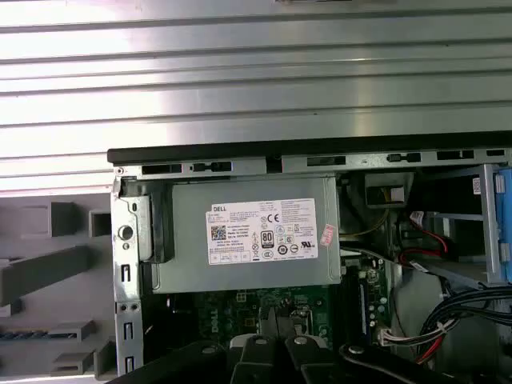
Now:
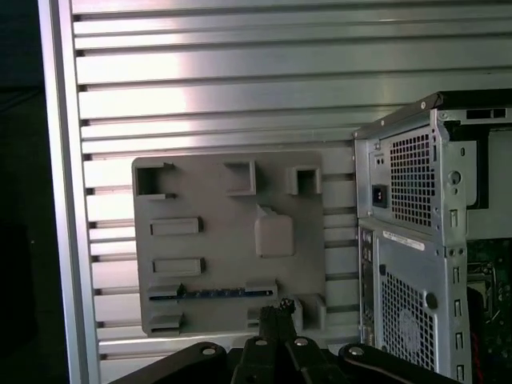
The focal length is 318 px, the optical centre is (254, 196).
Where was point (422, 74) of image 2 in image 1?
[242, 117]
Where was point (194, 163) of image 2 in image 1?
[14, 205]
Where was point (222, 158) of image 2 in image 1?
[40, 199]
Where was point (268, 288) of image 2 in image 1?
[73, 330]
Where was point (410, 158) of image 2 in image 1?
hidden
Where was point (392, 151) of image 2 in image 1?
hidden
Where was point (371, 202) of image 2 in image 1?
hidden
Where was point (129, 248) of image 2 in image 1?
out of view
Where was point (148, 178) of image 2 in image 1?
out of view
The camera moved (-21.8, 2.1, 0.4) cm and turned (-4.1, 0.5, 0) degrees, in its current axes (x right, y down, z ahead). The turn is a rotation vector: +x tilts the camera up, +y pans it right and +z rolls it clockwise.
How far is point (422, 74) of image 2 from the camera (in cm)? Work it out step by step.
In image 1: (242, 117)
Lens distortion: small
Corrected for the turn = (242, 117) rotated by (4.1, -0.5, 0) degrees = (239, 92)
Disparity in x = 239 - 422 = -183 px
Pixels from centre = 239 - 254 = -15 px
Depth = (focal length * move right - pixels from centre * move ahead) / disparity = (318 * (-21.8) - (-15) * 0.4) / (-183) = (-6932.4 - (-6)) / (-183) = -6926.4 / (-183) = 37.8 cm
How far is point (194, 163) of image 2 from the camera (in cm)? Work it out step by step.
In image 1: (14, 205)
Lens distortion: small
Corrected for the turn = (14, 205) rotated by (4.1, -0.5, 0) degrees = (9, 182)
Disparity in x = 9 - 194 = -185 px
Pixels from centre = 9 - 254 = -245 px
Depth = (focal length * move right - pixels from centre * move ahead) / disparity = (318 * (-21.8) - (-245) * 0.4) / (-185) = (-6932.4 - (-98)) / (-185) = -6834.4 / (-185) = 36.9 cm
